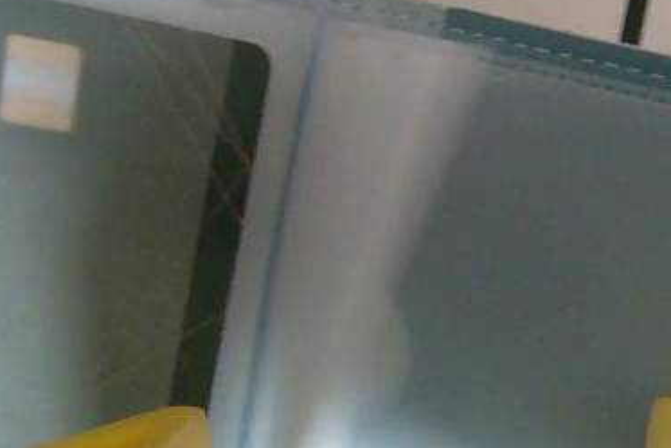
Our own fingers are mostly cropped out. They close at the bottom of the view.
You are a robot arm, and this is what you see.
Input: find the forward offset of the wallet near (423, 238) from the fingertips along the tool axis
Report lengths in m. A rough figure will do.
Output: about 0.02 m
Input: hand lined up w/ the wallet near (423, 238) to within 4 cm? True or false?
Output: true
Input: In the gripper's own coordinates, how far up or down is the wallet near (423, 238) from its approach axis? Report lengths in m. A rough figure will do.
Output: up: 0.02 m
